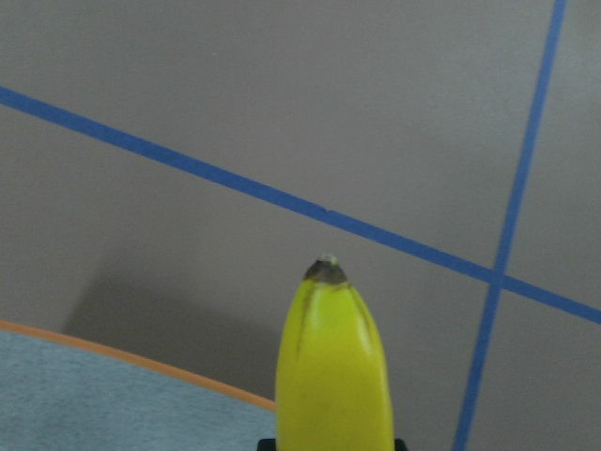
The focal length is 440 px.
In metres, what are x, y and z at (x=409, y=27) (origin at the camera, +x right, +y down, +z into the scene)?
(0.080, -0.145, 0.317)

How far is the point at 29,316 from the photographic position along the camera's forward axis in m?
0.251

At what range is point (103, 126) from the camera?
0.879ft

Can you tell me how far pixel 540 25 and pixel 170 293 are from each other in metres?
0.343

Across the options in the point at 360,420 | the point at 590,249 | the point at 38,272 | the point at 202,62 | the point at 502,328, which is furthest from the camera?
the point at 590,249

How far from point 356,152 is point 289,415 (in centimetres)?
20.0

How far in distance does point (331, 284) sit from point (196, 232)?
0.145 metres

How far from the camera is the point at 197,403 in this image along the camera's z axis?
0.695 ft

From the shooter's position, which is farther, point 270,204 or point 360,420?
point 270,204

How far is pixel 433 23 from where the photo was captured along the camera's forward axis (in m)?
0.322

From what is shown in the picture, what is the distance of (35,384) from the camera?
0.660 feet

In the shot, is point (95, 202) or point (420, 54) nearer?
point (95, 202)

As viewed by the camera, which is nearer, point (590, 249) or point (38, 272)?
point (38, 272)

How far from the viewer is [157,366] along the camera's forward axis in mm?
206

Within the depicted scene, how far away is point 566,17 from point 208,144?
0.304 metres

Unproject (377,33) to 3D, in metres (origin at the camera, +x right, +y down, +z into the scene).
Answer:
(0.055, -0.139, 0.312)

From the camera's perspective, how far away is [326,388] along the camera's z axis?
13.8cm

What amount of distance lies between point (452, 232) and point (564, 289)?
101 mm

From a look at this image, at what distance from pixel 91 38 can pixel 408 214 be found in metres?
0.235

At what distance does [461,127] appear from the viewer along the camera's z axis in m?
0.319

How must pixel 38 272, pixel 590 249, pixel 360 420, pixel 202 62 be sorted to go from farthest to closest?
1. pixel 590 249
2. pixel 202 62
3. pixel 38 272
4. pixel 360 420

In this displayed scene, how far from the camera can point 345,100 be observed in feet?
0.991

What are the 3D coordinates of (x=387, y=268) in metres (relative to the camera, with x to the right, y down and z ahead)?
(0.059, 0.028, 0.298)
